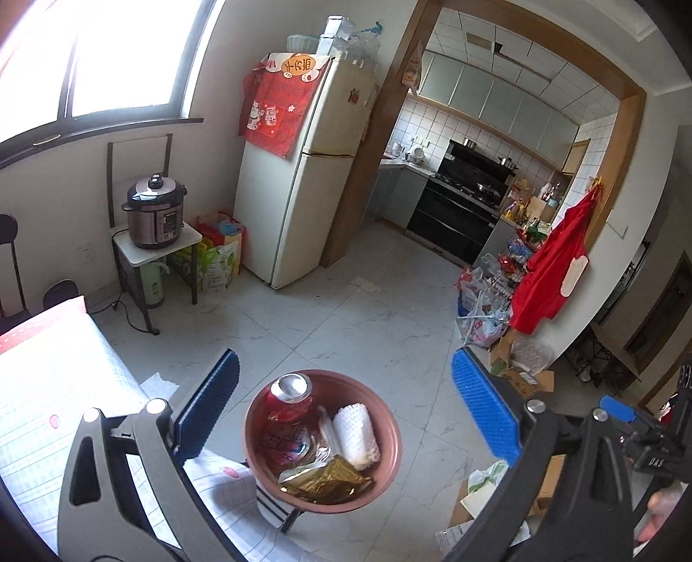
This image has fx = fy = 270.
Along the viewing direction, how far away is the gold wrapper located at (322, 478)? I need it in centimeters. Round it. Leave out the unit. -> 29
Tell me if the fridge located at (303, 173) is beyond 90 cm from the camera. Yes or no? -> Yes
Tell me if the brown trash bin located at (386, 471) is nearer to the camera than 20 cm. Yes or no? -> No
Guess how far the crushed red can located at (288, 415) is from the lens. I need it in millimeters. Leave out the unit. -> 417
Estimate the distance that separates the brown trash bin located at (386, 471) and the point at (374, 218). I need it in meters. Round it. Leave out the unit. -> 2.98
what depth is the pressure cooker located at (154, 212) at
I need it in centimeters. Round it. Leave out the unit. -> 82
